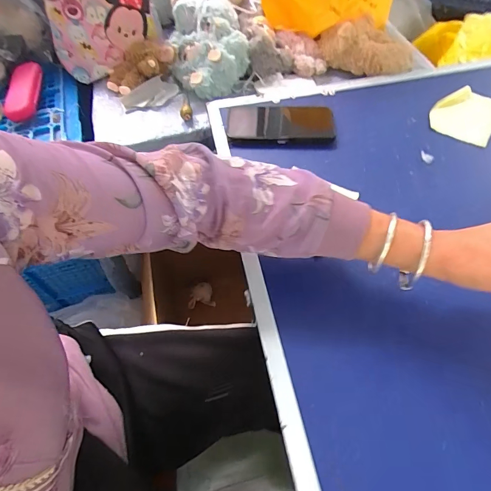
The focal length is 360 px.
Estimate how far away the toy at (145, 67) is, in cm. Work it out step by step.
Edge pixels: (106, 84), (174, 48)
Physical size ≈ 14.0 cm
Apparent size = √((174 - 106)² + (84 - 48)²) = 77 px
Distance = focal length × physical size / apparent size = 360 × 14.0 / 77 = 65.5 cm
